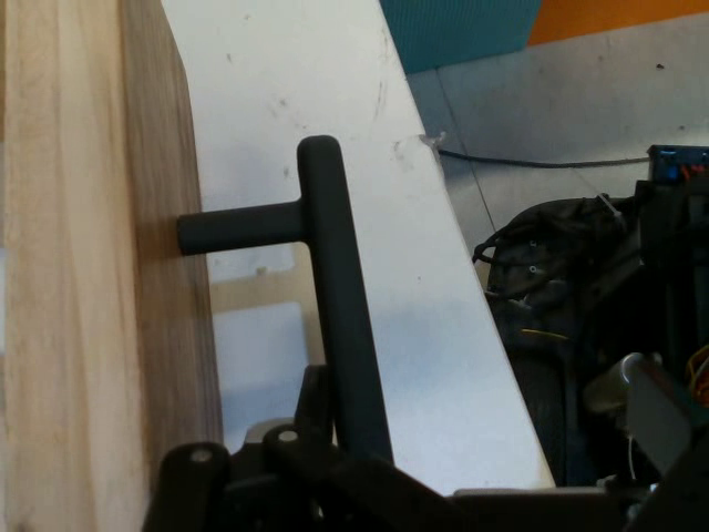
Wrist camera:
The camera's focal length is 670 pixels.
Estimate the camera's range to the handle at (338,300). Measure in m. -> ~0.182 m
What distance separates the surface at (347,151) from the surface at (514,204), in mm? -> ~642 mm
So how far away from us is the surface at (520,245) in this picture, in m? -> ~0.731 m
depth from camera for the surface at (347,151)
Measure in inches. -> ~11.7 in
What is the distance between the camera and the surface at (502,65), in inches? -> ~38.5 in
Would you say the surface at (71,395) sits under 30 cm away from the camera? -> yes
